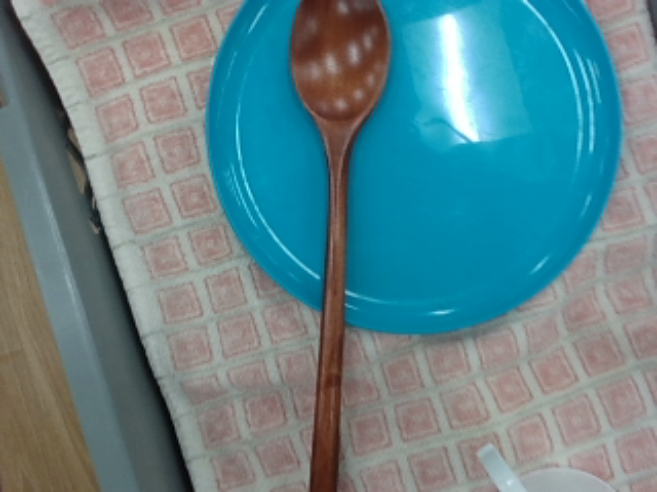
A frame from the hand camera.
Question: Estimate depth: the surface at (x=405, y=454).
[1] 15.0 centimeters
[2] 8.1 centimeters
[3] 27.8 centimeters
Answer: 3

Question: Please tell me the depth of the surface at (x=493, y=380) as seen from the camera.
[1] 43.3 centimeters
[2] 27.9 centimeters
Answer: 2

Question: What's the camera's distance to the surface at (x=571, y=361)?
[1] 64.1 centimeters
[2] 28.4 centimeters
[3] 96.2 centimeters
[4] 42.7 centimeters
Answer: 2

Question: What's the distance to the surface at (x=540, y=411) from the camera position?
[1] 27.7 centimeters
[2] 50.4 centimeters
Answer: 1

